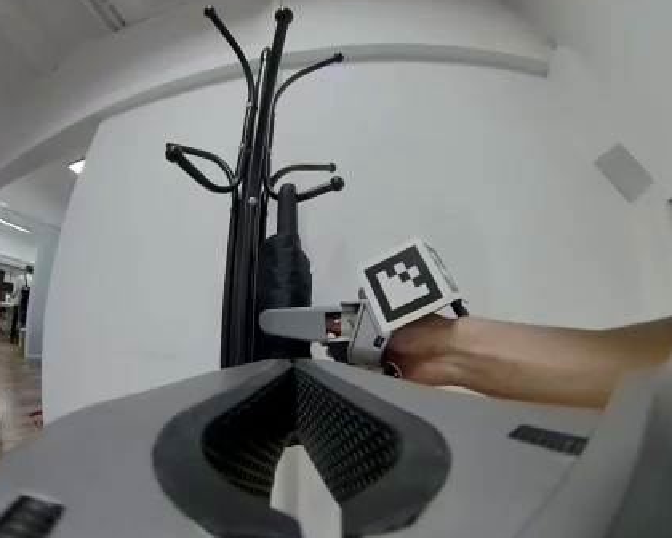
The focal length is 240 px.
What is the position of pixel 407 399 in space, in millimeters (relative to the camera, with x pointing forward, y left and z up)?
(81, -25, -45)

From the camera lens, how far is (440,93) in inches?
29.97

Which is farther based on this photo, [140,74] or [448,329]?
[140,74]

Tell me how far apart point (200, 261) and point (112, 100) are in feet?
4.127

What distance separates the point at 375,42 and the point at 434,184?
695mm

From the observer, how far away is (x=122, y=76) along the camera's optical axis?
2.794 ft

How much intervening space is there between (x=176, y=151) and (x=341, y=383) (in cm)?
29.7

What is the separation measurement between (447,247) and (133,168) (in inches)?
47.64

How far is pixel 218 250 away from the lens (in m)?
0.656

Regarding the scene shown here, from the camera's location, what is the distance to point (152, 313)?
622mm

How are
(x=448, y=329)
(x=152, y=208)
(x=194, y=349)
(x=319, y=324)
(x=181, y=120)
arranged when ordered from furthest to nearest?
(x=181, y=120) → (x=152, y=208) → (x=194, y=349) → (x=319, y=324) → (x=448, y=329)

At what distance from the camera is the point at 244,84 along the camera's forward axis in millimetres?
810

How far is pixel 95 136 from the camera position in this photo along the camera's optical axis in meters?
0.816

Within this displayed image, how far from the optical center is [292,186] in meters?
0.317

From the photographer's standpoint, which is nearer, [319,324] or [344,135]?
[319,324]

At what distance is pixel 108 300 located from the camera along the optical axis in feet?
2.076

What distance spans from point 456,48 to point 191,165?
119.2 cm

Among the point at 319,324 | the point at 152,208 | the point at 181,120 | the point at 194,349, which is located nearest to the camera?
the point at 319,324

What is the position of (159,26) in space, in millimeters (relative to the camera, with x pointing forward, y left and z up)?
(946, 1255, 1803)

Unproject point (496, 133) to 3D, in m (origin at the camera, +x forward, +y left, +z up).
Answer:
(0.721, -0.592, 0.454)

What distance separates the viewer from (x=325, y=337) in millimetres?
252

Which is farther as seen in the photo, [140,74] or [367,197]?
[140,74]

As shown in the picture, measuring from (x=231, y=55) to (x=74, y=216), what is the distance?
1.087 m
